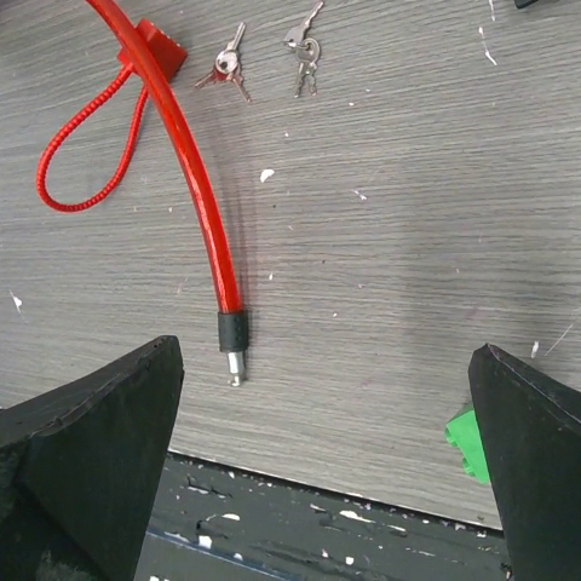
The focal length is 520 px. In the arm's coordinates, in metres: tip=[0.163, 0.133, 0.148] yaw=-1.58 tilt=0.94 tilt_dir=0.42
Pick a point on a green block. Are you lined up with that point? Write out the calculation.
Green block: pixel (462, 429)
Spot straight below the gripper: (461, 311)
Offset right in the picture ~ 0.010 m
Offset up in the picture ~ -0.051 m
Picture right, in the arm's axes = (cos(yaw), sin(yaw)) = (cos(-1.58), sin(-1.58)) = (-0.009, -1.000)
Picture up, in the arm's axes = (-sin(yaw), cos(yaw)) = (1.000, -0.009)
Move = offset right * picture right + offset up * picture up = 0.010 * (-0.009, -1.000) + (-0.051) * (1.000, -0.009) = (-0.051, -0.010) m
Target = tip + move = (0.163, 0.133) + (-0.051, -0.010) = (0.112, 0.123) m
Distance to move = sqrt((-0.051)**2 + (-0.010)**2) = 0.052 m
Lined up (within 0.02 m)? 0.052 >= 0.02, so no
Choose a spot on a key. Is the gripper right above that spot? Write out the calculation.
Key: pixel (295, 36)
Spot straight below the gripper: (461, 311)
Offset right in the picture ~ -0.099 m
Offset up in the picture ~ 0.157 m
Picture right, in the arm's axes = (cos(yaw), sin(yaw)) = (cos(-1.58), sin(-1.58)) = (-0.009, -1.000)
Picture up, in the arm's axes = (-sin(yaw), cos(yaw)) = (1.000, -0.009)
Move = offset right * picture right + offset up * picture up = -0.099 * (-0.009, -1.000) + 0.157 * (1.000, -0.009) = (0.158, 0.098) m
Target = tip + move = (0.163, 0.133) + (0.158, 0.098) = (0.321, 0.231) m
Distance to move = sqrt(0.158**2 + 0.098**2) = 0.186 m
Lined up (within 0.02 m)? 0.186 >= 0.02, so no
